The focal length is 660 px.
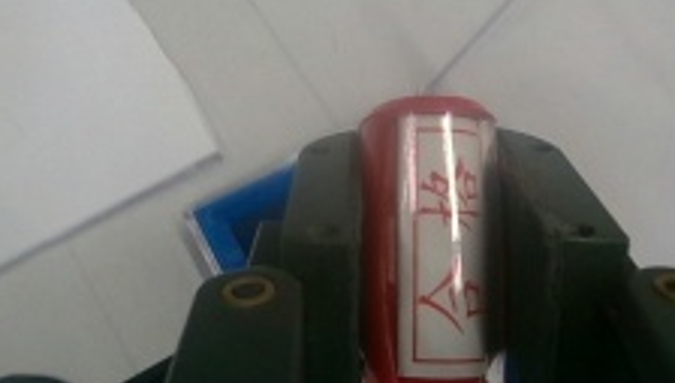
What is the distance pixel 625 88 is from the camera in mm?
233

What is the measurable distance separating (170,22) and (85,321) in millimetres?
103

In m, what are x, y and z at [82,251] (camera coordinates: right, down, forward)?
(-0.076, 0.018, 0.201)

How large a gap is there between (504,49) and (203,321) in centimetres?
19.5

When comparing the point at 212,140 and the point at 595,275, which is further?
the point at 212,140

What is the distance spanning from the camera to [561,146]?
224mm

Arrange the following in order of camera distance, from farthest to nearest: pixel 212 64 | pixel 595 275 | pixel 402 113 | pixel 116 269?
pixel 212 64 → pixel 116 269 → pixel 402 113 → pixel 595 275

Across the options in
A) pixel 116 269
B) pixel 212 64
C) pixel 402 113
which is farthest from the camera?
pixel 212 64

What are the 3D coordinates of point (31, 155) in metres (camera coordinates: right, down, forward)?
(-0.095, -0.012, 0.208)

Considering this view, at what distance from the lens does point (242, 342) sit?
2.52 inches

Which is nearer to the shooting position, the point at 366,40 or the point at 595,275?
the point at 595,275

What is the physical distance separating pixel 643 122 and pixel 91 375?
199 mm

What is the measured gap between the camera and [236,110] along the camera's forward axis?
8.66 inches

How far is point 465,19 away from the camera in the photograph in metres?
0.238

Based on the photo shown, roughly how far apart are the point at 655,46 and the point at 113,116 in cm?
19.8

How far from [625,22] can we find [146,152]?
0.182m

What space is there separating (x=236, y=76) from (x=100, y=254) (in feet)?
0.236

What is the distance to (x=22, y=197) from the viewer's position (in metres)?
0.204

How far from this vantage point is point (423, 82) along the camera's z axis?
0.750ft

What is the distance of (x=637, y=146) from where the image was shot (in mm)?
226

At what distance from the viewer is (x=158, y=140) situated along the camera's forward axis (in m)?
0.212

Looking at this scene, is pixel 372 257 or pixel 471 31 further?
pixel 471 31

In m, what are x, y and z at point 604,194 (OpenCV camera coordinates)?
(0.091, 0.001, 0.219)
